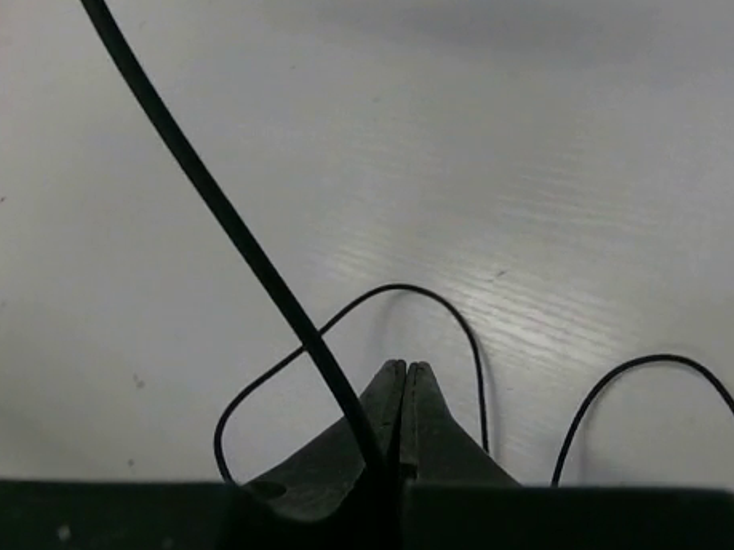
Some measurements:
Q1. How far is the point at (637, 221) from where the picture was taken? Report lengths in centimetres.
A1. I'd say 23.7 cm.

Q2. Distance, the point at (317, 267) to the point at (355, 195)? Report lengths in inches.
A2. Just about 1.5 in.

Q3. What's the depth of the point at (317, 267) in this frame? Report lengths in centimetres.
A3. Close to 29.7 cm.

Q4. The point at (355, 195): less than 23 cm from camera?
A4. Nope

